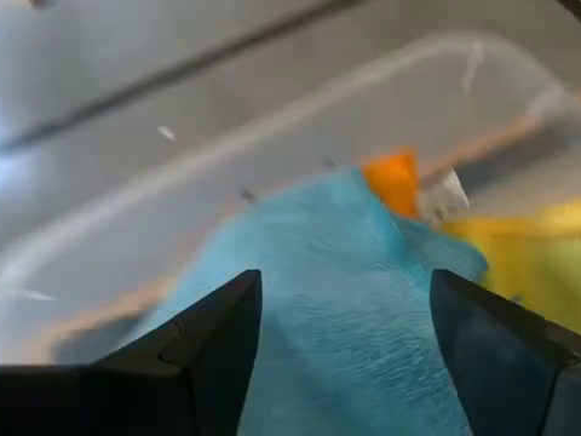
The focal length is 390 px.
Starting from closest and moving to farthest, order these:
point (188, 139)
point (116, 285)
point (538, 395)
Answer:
1. point (538, 395)
2. point (116, 285)
3. point (188, 139)

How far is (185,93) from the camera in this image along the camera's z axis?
49.0 centimetres

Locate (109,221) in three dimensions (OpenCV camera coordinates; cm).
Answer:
(-16.9, 0.3, 37.8)

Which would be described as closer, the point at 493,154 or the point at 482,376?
the point at 482,376

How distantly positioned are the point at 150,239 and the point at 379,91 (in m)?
0.247

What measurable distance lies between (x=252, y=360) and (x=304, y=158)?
27.4cm

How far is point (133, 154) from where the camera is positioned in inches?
18.19

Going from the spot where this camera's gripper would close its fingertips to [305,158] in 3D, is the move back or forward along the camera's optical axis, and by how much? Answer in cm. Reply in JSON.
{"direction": "forward", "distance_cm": 24.5}

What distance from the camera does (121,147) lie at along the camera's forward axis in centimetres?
47.3

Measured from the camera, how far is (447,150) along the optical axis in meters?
0.308

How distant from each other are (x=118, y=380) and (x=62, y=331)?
1.147ft

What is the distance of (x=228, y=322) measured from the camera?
7.6 cm

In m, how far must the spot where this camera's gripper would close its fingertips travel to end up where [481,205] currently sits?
0.228

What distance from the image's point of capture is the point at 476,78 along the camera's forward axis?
0.339 meters

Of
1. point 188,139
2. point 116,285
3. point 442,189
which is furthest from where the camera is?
point 188,139

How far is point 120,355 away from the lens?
6.2 centimetres

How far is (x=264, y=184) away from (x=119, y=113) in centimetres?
26.1

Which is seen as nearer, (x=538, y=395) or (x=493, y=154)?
(x=538, y=395)

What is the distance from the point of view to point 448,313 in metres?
0.092

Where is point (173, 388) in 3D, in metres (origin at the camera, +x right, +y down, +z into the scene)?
(-0.016, 0.023, 0.053)

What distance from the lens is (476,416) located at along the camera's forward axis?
0.080 meters

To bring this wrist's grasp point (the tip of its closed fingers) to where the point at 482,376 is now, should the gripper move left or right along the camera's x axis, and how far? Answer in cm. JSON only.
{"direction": "right", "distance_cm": 2.3}

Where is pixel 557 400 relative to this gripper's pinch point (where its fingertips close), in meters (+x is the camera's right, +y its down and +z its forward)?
(0.024, 0.008, -0.051)

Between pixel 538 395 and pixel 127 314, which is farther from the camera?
pixel 127 314

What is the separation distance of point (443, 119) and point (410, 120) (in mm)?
27

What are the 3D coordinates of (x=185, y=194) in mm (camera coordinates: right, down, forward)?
(-96, -22, 368)

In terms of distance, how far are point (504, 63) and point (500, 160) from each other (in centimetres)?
10.7
